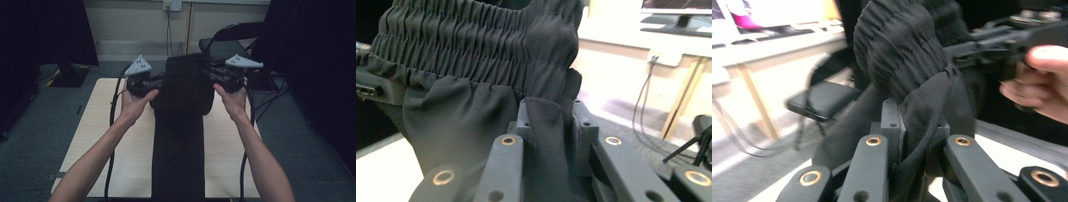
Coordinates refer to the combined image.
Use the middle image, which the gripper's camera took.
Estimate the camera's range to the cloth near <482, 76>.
It's about 0.155m away.
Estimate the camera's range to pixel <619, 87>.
It's about 1.445m away.
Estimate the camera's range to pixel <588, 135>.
It's about 0.074m away.
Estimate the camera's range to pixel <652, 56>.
It's about 1.198m away.
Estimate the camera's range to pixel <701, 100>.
It's about 1.162m away.
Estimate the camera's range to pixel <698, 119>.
It's about 0.948m away.
